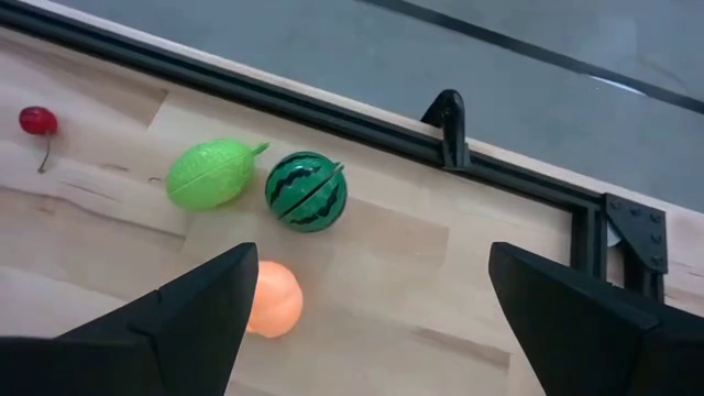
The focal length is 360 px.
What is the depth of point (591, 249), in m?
0.31
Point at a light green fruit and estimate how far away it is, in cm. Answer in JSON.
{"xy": [212, 174], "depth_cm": 26.1}
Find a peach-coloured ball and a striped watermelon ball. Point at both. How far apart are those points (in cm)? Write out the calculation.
Peach-coloured ball: at (271, 299), depth ≈ 24.1 cm
Striped watermelon ball: at (306, 189), depth ≈ 25.0 cm
Offset across the image ≈ 7.7 cm
Depth offset = 25.0 − 24.1 = 0.9 cm
Distance = √(offset across the image² + depth offset²) = √(7.7² + 0.9²) = 7.8 cm
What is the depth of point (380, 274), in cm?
29.6
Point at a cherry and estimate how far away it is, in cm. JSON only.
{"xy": [37, 121], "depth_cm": 27.9}
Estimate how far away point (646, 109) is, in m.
1.55
